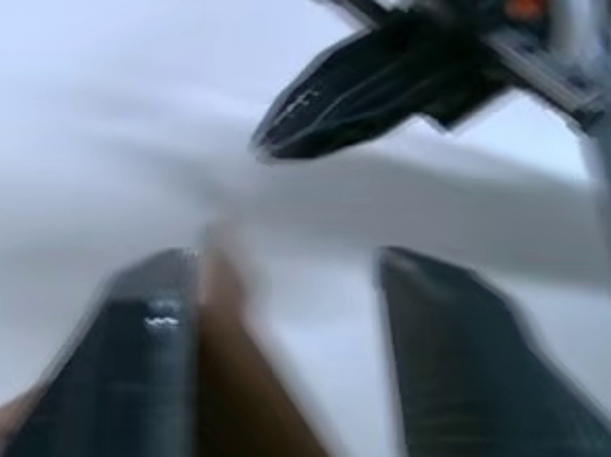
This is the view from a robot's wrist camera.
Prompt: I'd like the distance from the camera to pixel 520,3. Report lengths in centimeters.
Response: 28.5 cm

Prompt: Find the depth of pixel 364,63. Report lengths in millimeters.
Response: 295 mm

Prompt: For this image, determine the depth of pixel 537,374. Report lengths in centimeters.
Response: 7.5 cm

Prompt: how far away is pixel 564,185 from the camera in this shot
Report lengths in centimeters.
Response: 44.5 cm

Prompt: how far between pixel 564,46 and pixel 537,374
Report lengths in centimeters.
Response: 23.3 cm

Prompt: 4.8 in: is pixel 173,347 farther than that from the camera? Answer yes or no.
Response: no

